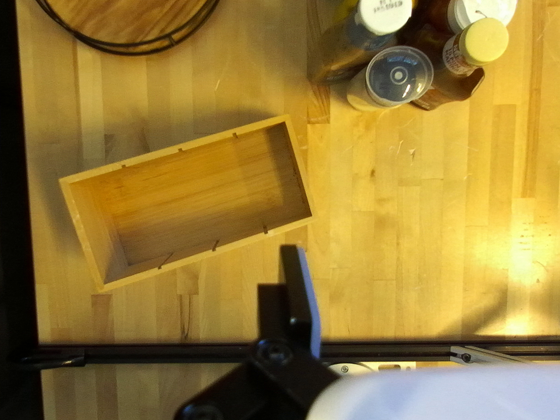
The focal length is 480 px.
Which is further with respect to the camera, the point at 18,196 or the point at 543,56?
the point at 18,196

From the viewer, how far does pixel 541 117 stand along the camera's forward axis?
0.620 meters

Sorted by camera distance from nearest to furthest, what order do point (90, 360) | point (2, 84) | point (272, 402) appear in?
point (272, 402), point (90, 360), point (2, 84)

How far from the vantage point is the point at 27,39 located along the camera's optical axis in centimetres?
57.5

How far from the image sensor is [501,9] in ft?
1.482

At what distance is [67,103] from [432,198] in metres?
0.472

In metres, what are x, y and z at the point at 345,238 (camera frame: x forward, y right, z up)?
(0.619, 0.083, -0.036)

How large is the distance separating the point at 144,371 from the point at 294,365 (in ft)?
1.908

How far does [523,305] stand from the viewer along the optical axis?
0.639 meters

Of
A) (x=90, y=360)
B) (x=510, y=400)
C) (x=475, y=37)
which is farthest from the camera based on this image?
(x=90, y=360)

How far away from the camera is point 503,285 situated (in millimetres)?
635

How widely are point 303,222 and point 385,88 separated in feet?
0.548

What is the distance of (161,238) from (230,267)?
9.5cm

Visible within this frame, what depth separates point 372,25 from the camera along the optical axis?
39.2 centimetres

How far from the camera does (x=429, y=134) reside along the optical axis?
0.614 meters

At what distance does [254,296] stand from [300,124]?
0.226 m

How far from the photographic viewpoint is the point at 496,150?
62.0cm

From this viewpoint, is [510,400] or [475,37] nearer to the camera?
[510,400]

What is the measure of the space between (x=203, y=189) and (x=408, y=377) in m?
0.531

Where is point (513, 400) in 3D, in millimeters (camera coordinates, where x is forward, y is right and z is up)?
(76, 36, -29)

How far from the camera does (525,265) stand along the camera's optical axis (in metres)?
0.634

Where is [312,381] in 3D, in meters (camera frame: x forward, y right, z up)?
(0.096, 0.007, -0.034)

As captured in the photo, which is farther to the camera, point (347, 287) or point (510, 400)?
point (347, 287)
